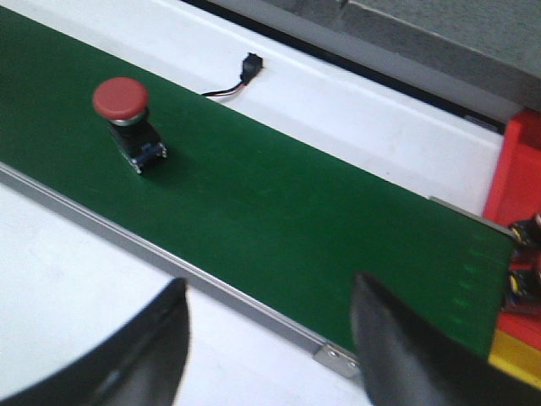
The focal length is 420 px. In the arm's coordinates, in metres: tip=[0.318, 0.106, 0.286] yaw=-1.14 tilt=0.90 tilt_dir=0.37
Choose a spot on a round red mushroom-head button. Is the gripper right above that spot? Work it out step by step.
Round red mushroom-head button: at (121, 97)
Spot straight below the gripper: (255, 400)
Offset right in the image ~ -0.101 m
Offset up in the image ~ 0.186 m
Image right, in the arm's axes = (cos(yaw), sin(yaw)) = (cos(-1.14), sin(-1.14)) = (0.418, -0.909)
Image up, in the arm's axes = (-sin(yaw), cos(yaw)) = (0.909, 0.418)
Move = offset right * image right + offset up * image up = -0.101 * (0.418, -0.909) + 0.186 * (0.909, 0.418) = (0.127, 0.170) m
Goal = tip + move = (0.318, 0.106) + (0.127, 0.170) = (0.445, 0.276) m
Distance to move = sqrt(0.127**2 + 0.170**2) = 0.212 m
Lined up (within 0.02 m)? 0.212 >= 0.02, so no
